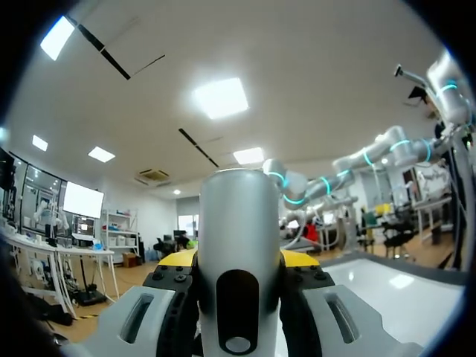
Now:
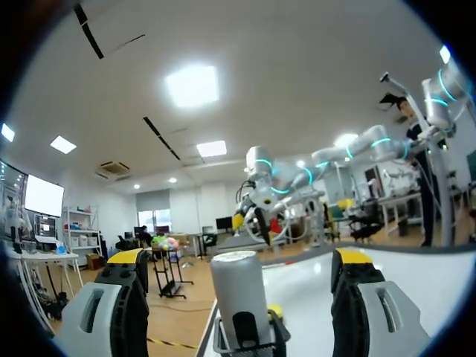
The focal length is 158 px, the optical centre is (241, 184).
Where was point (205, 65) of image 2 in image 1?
[229, 77]
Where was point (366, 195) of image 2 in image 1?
[403, 199]
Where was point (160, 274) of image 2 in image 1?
hidden
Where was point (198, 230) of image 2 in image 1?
hidden
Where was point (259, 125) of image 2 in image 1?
[293, 130]
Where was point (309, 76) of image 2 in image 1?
[333, 78]
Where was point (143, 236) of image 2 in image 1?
[181, 240]
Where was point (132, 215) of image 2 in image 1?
[172, 219]
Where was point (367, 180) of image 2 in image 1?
[405, 182]
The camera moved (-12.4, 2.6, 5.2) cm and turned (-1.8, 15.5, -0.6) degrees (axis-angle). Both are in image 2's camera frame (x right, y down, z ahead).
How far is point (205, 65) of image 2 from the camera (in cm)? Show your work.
Match in image 1: (229, 77)
Lens distortion: too large to triangulate
Depth by eye ≈ 140.6 cm
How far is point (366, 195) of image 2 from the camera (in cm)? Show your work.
Match in image 1: (403, 199)
Lens distortion: too large to triangulate
Depth by eye ≈ 389.7 cm
